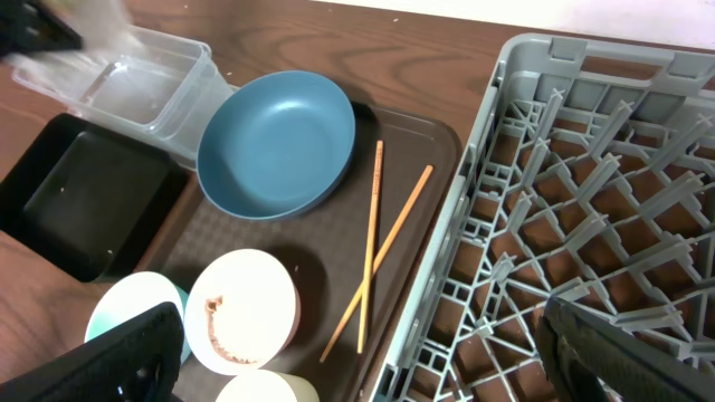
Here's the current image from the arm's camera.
Q1. What's the horizontal offset of the small light blue bowl at column 279, row 135 from the tool tip in this view?
A1. 10.2 centimetres left.

Q2. Am I to the right of the white bowl at column 247, row 275, meaning I should slide left?
A2. Yes.

Q3. how far is the small light blue bowl at column 279, row 135 in front of gripper along the direction its pointing
A3. 40.3 centimetres.

